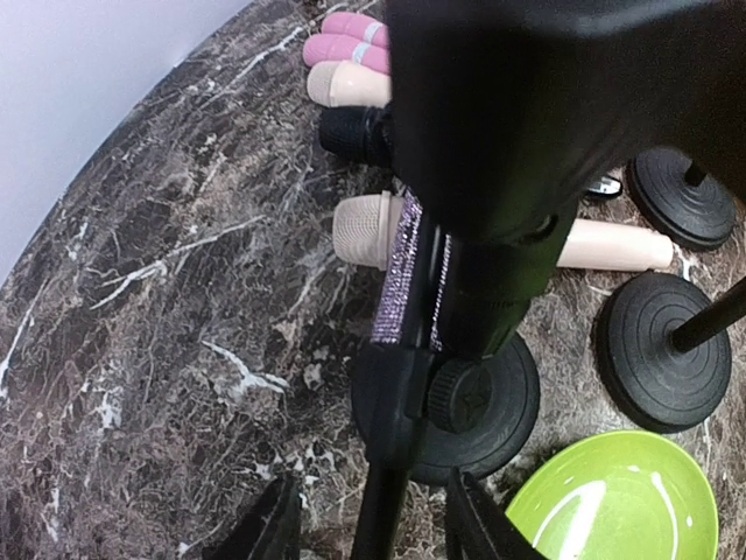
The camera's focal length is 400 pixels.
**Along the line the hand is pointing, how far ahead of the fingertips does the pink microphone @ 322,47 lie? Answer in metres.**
0.342 m

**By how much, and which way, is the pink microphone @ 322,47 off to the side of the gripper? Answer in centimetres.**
4.4 cm to the left

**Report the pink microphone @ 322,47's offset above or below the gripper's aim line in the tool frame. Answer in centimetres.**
15.6 cm up

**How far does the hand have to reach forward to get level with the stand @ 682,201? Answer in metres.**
0.186 m

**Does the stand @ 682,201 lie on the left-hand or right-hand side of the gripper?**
right

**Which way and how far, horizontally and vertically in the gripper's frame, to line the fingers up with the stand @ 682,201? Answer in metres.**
0.249 m to the right / 0.047 m up

